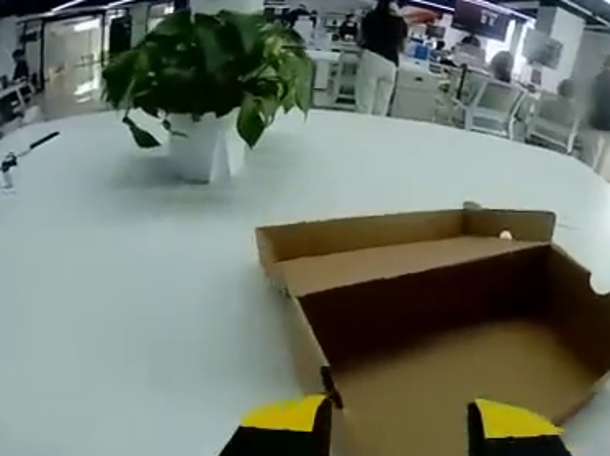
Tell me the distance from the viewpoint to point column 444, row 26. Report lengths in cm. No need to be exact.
444 cm
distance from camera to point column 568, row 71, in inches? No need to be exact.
154 in
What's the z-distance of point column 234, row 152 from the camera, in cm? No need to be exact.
59 cm
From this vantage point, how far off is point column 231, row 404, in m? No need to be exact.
0.25 m
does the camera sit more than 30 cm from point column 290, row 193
yes
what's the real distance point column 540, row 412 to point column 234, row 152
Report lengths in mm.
571 mm
